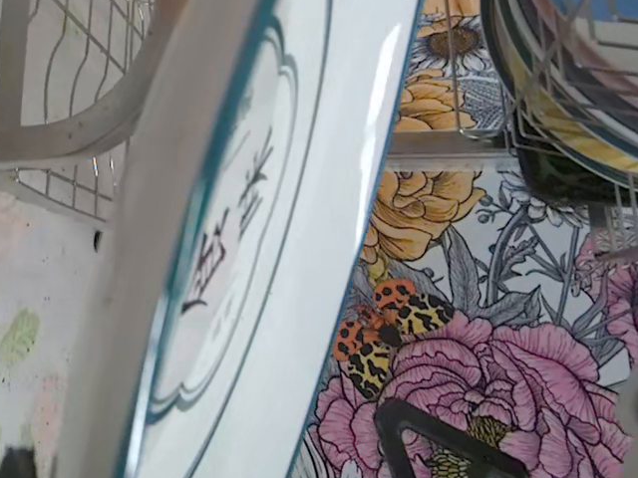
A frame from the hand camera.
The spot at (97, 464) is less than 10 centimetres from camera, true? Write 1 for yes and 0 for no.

1

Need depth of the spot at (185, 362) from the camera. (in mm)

around 142 millimetres

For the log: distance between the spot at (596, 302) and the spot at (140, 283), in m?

around 0.985 metres

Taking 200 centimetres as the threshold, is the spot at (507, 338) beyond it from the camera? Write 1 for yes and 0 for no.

0

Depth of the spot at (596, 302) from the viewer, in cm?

around 99.8 centimetres

